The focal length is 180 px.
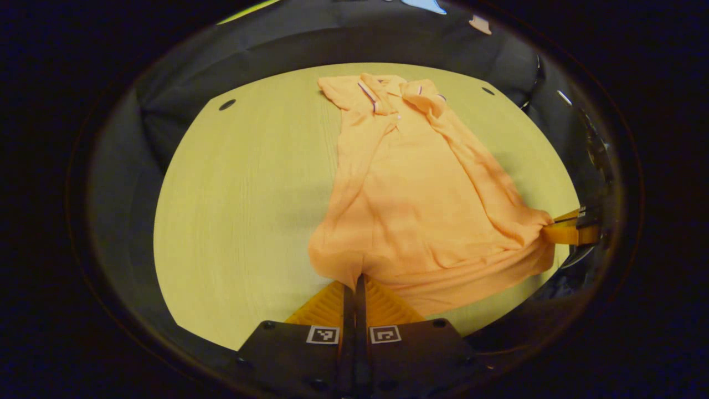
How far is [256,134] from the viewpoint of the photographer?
0.284 m

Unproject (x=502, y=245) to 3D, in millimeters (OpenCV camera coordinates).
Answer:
(213, 70, 181)

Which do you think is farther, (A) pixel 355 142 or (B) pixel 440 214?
(A) pixel 355 142

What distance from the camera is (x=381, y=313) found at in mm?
88

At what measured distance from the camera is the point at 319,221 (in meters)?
0.214

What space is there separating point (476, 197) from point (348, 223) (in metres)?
0.193

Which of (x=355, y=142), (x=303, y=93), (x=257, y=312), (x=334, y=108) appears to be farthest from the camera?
(x=303, y=93)

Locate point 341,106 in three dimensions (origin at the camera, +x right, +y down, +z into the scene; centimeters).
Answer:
(-2.5, -20.8, 29.1)

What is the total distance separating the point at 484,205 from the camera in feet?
0.695

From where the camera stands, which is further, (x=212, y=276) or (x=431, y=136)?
(x=431, y=136)

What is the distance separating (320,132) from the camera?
0.899ft

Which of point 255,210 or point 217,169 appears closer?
point 255,210

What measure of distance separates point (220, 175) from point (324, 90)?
28.5 cm

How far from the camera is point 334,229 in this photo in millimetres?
206

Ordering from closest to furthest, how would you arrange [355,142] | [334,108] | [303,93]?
[355,142] < [334,108] < [303,93]

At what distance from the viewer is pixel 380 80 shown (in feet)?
1.137

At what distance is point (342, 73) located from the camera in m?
0.381

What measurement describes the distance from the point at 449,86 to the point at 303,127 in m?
0.454

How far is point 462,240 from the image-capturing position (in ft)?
0.635

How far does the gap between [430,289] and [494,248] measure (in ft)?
0.379

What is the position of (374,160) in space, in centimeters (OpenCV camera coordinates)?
(2.8, -6.8, 24.2)

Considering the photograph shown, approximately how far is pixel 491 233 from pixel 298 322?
25.7 centimetres

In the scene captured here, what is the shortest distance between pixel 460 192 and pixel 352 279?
0.649ft
